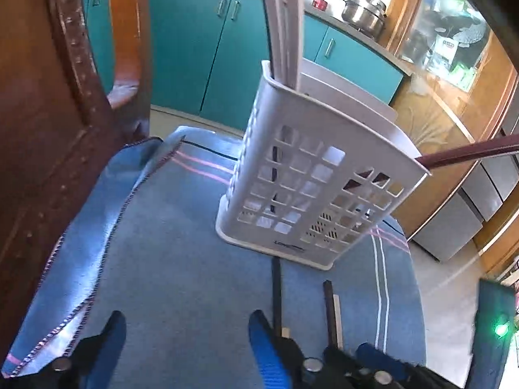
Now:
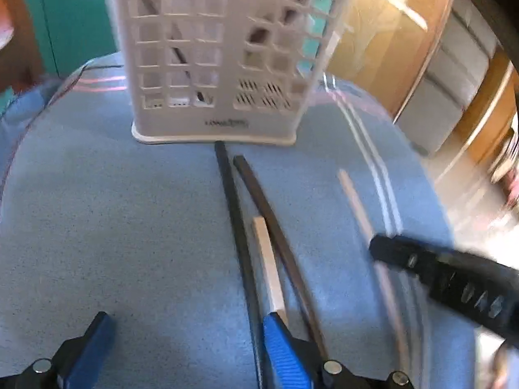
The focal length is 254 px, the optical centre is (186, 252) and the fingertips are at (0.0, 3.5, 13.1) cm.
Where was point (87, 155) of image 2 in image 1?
[176, 235]
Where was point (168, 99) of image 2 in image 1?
[257, 220]
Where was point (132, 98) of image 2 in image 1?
[231, 208]
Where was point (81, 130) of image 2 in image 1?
[176, 209]
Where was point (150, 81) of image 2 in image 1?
[252, 204]
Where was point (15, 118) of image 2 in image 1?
[115, 168]
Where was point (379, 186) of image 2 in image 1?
[379, 315]
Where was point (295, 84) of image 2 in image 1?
[349, 235]
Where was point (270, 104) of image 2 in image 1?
[326, 243]
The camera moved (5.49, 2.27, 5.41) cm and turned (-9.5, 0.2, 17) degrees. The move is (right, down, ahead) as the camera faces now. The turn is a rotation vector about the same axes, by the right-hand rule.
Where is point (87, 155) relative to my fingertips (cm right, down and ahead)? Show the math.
Same point in image 1: (176, 235)
Lens distortion: too large to triangulate
Estimated depth ≈ 15.9 cm
Right of the camera ≈ -6.9 cm
Down from the camera ≈ -6.8 cm
From the fingertips = (right, down, depth) − fingertips = (-6.9, -6.8, 15.9) − (0.0, 3.5, 13.1) = (-6.9, -10.3, 2.8) cm
Between the fingers? no
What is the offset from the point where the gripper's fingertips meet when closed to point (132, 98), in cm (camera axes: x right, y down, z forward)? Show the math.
Same point in image 1: (231, 208)
Lens distortion: too large to triangulate
Estimated depth ≈ 14.0 cm
Right of the camera ≈ -3.5 cm
Down from the camera ≈ -10.0 cm
From the fingertips = (right, down, depth) − fingertips = (-3.5, -10.0, 14.0) − (0.0, 3.5, 13.1) = (-3.5, -13.5, 0.9) cm
Between the fingers? no
